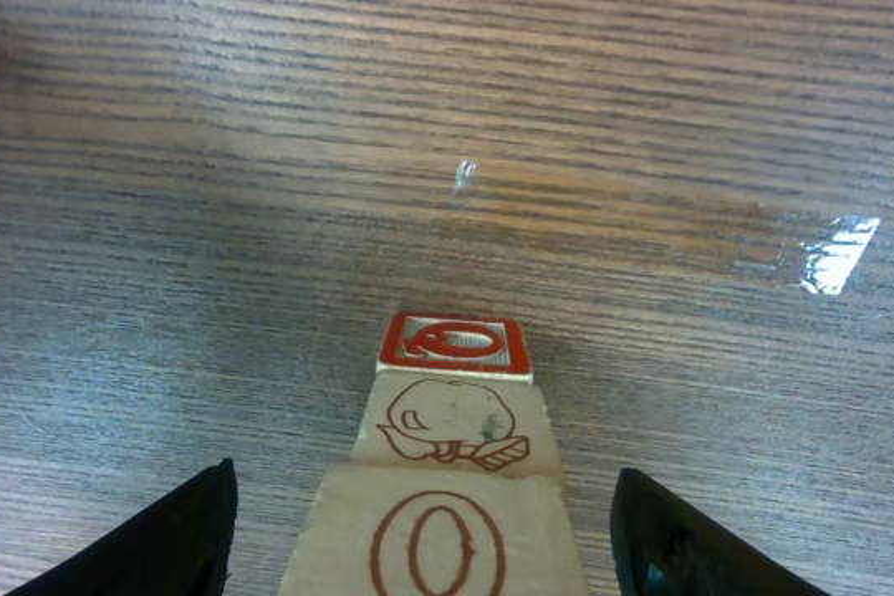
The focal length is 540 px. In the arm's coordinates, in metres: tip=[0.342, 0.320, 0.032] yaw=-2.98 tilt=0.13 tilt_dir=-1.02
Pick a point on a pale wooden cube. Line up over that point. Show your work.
Pale wooden cube: pixel (416, 532)
Going straight down, the gripper lands at: (432, 385)
Offset right in the image ≈ 0.001 m
Offset up in the image ≈ 0.021 m, after correcting for the viewing angle (in raw pixels, the point is below the landing spot)
Image right, in the arm's axes = (cos(yaw), sin(yaw)) = (cos(-2.98), sin(-2.98)) = (-0.987, -0.161)
Image up, in the arm's axes = (-sin(yaw), cos(yaw)) = (0.161, -0.987)
Move = offset right × image right + offset up × image up = 0.001 × (-0.987, -0.161) + 0.021 × (0.161, -0.987) = (0.002, -0.021) m
New position = tip + move = (0.342, 0.320) + (0.002, -0.021) = (0.344, 0.299) m
Length of the move = √(0.002² + (-0.021)²) = 0.021 m
Lined up before the move (within 0.02 m)? 0.021 ≥ 0.02, so no
